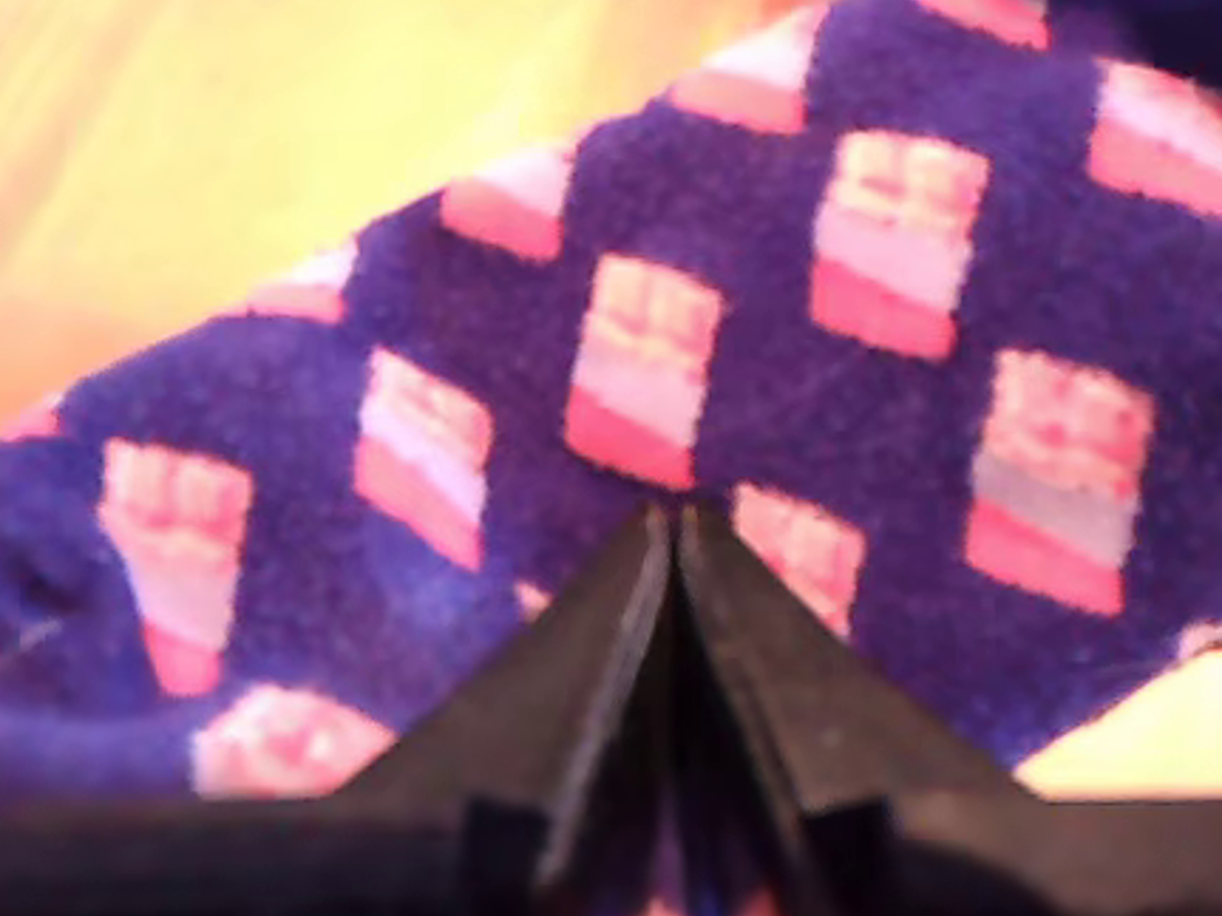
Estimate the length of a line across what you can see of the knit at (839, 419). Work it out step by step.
True size ≈ 7.5 cm
Edges: (636, 112), (1051, 738)
Apparent size = √((1051 − 636)² + (738 − 112)²) = 751 px
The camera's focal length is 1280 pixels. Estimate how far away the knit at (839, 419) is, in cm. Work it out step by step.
Depth = focal length × true size ÷ apparent size = 1280 × 7.5 ÷ 751 = 12.8 cm
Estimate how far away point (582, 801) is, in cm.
8.1
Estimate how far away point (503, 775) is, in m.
0.081
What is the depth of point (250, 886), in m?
0.054
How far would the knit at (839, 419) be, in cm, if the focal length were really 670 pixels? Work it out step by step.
Depth = focal length × true size ÷ apparent size = 670 × 7.5 ÷ 751 = 6.7 cm
